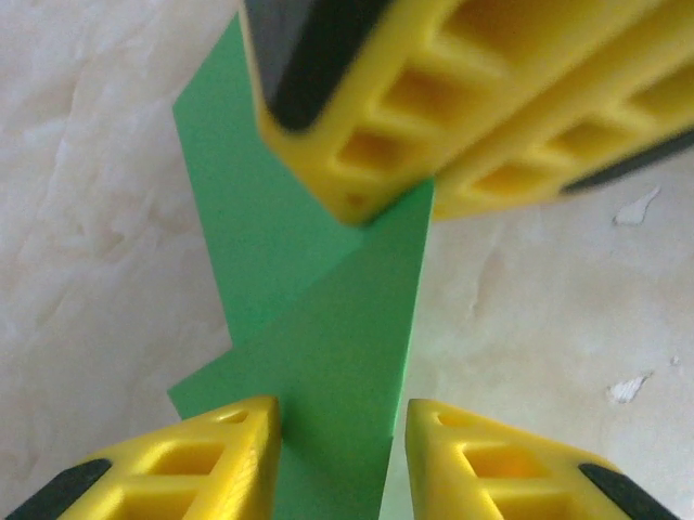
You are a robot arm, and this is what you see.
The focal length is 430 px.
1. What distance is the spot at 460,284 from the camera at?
13.5 centimeters
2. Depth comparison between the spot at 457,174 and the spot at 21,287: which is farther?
the spot at 21,287
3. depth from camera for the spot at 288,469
10.3 centimeters
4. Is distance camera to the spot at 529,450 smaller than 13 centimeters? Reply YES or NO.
YES
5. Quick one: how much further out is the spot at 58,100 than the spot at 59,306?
3.0 centimeters
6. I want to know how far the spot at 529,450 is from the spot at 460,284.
7.2 centimeters
